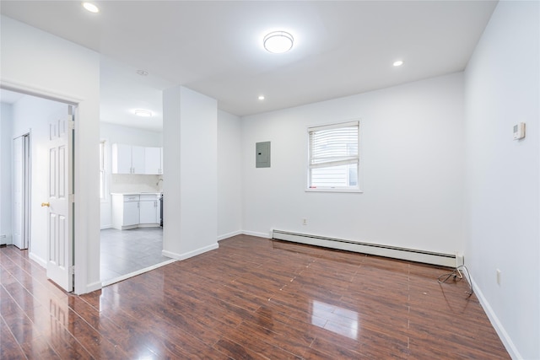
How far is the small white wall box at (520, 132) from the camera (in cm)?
155.4
